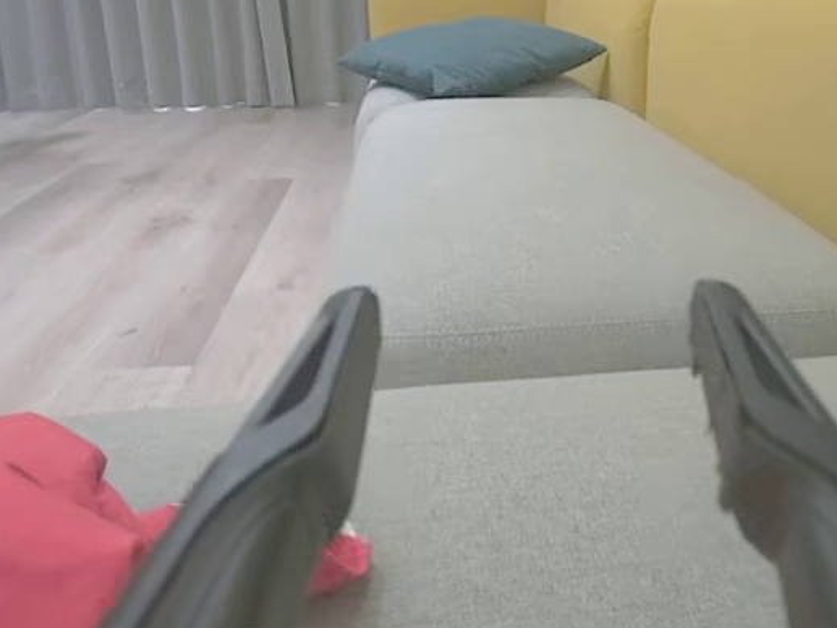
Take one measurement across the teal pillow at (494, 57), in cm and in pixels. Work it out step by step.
True size ≈ 61.6 cm
Edges: (342, 57), (593, 57)
Size in pixels = 593 - 342 = 251 px
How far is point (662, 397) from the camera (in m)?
0.481
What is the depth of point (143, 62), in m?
3.563
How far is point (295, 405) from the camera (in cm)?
8.6
